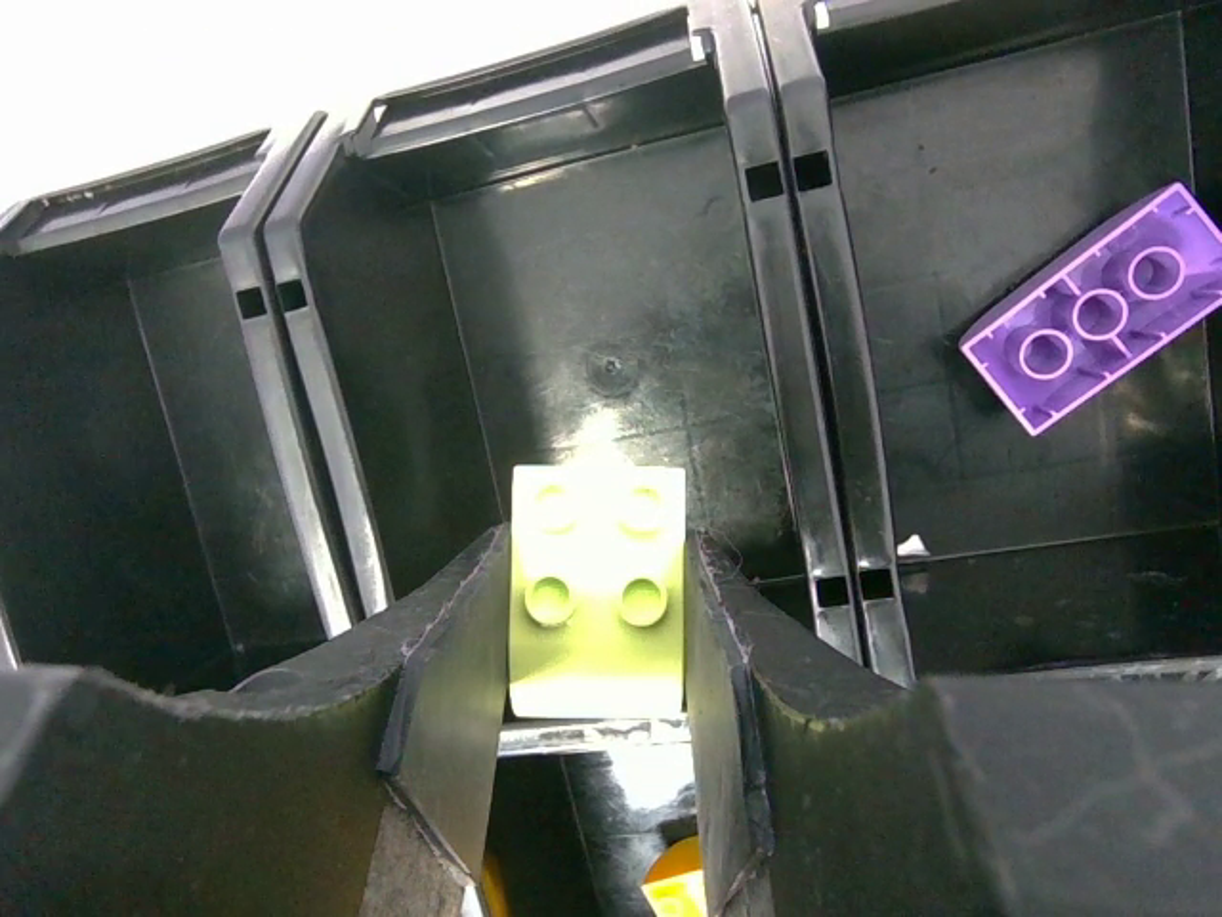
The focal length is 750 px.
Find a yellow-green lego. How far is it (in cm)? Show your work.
Location: (598, 583)
Opposite edges: (596, 467), (596, 719)
Span in pixels = 719 − 467 = 252 px
Physical span ≈ 4.6 cm
Depth = focal length × physical span / span in pixels = 750 × 4.6 / 252 = 13.7 cm
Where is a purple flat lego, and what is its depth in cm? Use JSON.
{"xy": [1095, 306], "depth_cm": 19.4}
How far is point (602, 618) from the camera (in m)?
0.137
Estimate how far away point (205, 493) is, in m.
0.277
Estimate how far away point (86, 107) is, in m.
0.249
